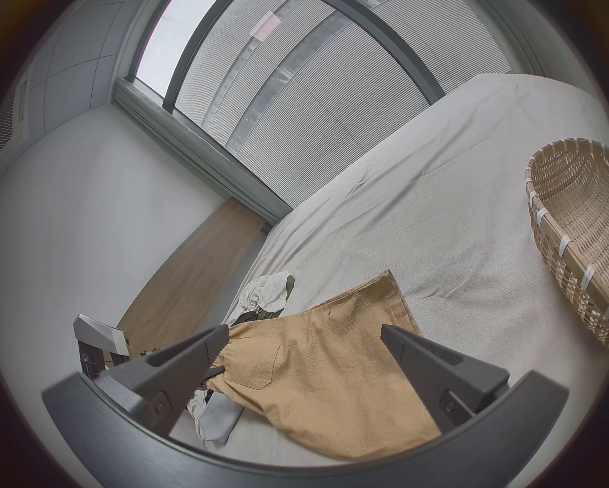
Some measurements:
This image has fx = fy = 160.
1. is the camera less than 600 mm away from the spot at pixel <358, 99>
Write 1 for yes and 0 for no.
0
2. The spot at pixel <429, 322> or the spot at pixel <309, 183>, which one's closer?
The spot at pixel <429, 322> is in front.
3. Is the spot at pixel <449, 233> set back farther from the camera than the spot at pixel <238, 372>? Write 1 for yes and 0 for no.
0
